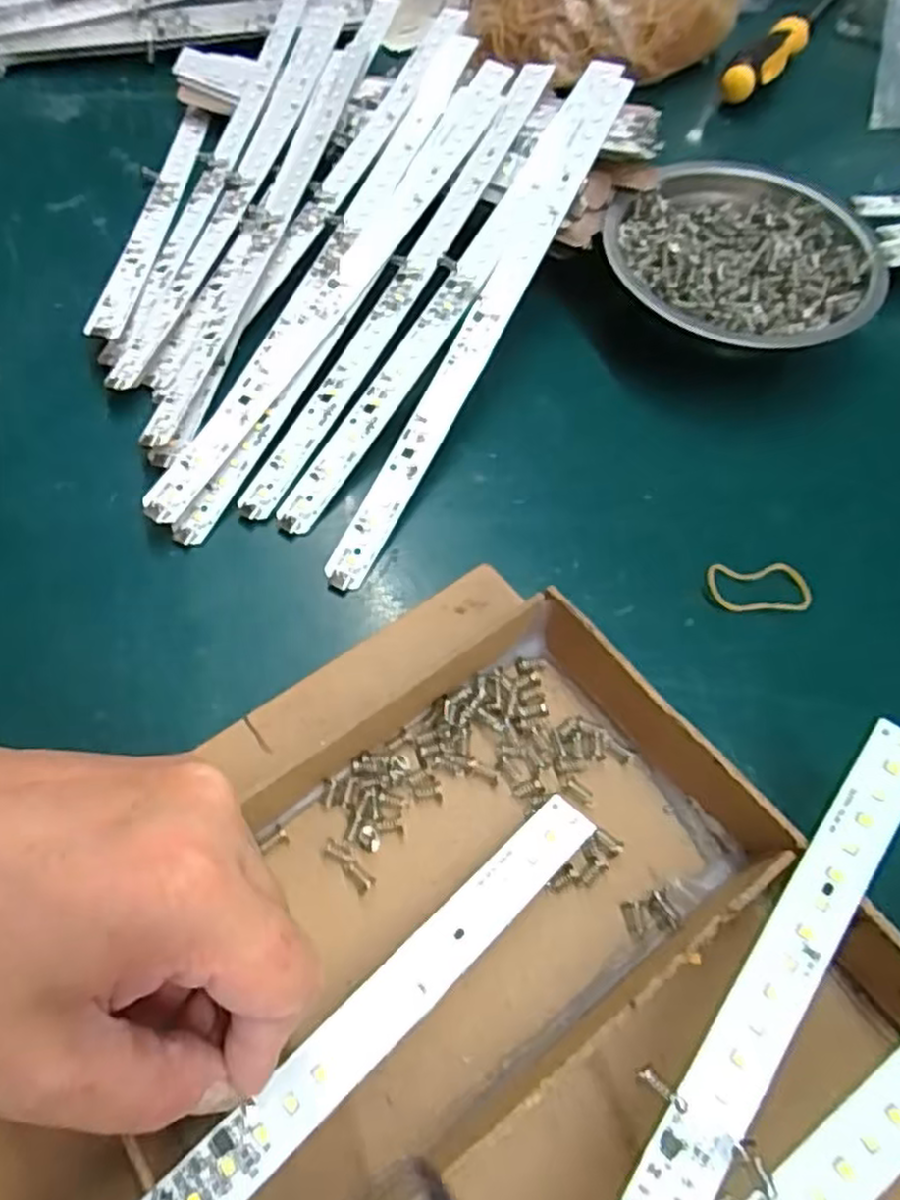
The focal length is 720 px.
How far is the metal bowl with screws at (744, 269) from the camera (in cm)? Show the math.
Edge pixels: (605, 214), (886, 298)
Physical size ~ 14.6 cm
Size in pixels = sqrt((886 - 605)**2 + (298 - 214)**2) = 293 px
Depth = focal length * physical size / size in pixels = 720 * 14.6 / 293 = 35.9 cm
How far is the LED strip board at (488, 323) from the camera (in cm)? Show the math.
Edge pixels: (606, 65), (328, 584)
Physical size ~ 27.1 cm
Size in pixels = sqrt((606 - 328)**2 + (584 - 65)**2) = 589 px
Depth = focal length * physical size / size in pixels = 720 * 27.1 / 589 = 33.1 cm
